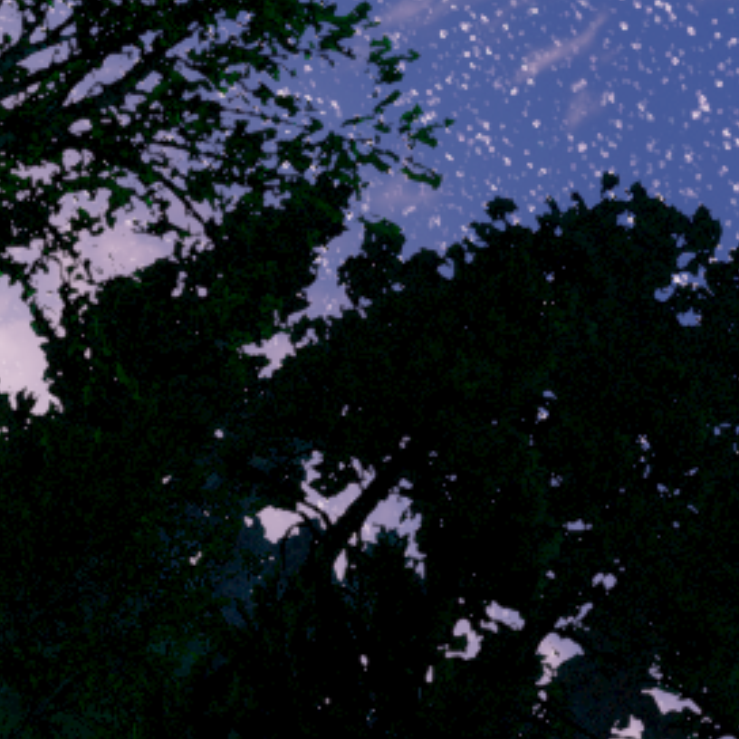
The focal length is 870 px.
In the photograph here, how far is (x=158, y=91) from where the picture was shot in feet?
55.1

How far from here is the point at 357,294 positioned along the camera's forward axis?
49.7 meters

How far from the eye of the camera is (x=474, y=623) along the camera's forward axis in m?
19.0

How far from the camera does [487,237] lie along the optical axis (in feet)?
85.2

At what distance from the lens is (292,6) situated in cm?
1648
